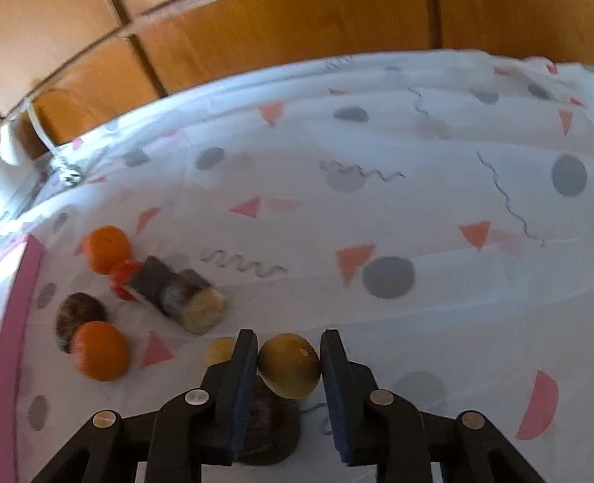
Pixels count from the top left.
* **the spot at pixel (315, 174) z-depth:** 24.4 centimeters.
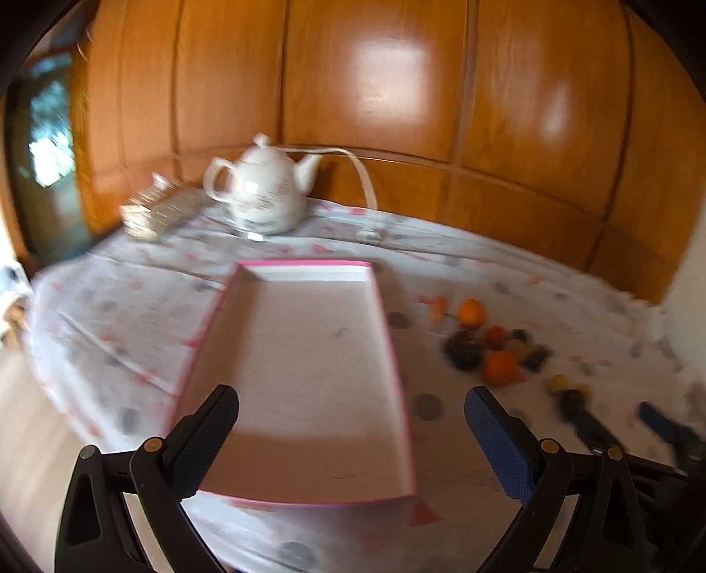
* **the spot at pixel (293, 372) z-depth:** 25.5 centimeters.
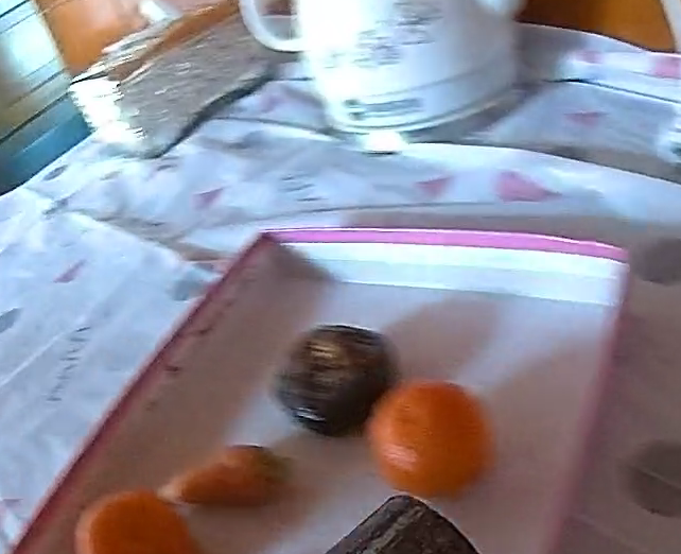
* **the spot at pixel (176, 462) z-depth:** 26.6 centimeters.
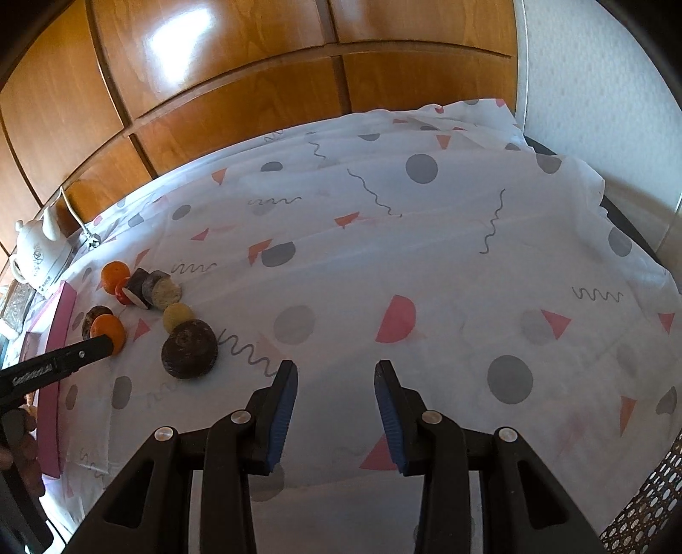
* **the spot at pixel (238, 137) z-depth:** 38.2 centimeters.
